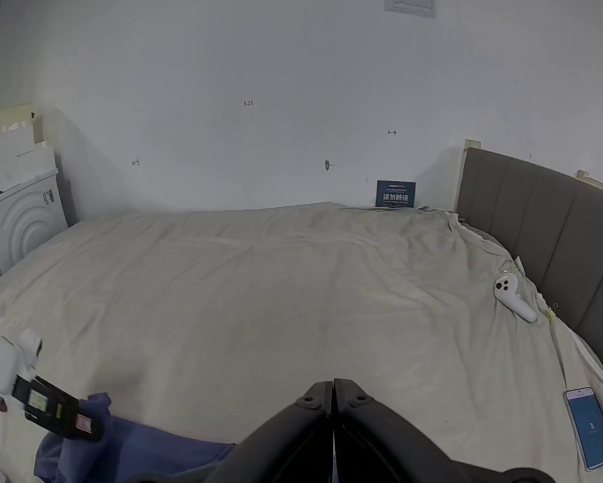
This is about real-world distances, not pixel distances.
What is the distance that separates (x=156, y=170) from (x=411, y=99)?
4.019 feet

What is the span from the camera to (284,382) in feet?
1.189

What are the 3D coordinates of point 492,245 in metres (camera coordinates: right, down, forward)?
(0.541, 0.000, 0.628)

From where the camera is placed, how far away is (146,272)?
0.671 m

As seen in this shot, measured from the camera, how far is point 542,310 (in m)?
0.394

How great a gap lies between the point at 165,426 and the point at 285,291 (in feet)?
1.179

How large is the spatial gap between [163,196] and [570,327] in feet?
5.280

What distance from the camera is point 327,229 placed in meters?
0.862

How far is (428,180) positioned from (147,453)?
1.283 metres

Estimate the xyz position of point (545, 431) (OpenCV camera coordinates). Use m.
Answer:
(0.336, 0.263, 0.196)

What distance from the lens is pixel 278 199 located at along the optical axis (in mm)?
1213

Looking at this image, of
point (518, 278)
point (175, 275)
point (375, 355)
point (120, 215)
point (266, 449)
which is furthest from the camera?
point (120, 215)

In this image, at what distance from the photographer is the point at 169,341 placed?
0.442 meters

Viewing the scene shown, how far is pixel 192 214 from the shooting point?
1.142 metres

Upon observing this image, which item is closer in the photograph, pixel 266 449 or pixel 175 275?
pixel 266 449

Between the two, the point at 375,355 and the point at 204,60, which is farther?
the point at 204,60

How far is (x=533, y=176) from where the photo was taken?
19.95 inches

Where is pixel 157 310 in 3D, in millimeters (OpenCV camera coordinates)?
(-320, 142, 522)

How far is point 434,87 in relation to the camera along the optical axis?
92.8 cm

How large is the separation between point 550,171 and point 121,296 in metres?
1.109

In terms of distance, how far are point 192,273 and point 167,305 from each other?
132 mm

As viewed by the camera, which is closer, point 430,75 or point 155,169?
point 430,75

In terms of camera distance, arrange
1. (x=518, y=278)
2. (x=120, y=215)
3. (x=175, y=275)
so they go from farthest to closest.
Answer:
(x=120, y=215) → (x=175, y=275) → (x=518, y=278)
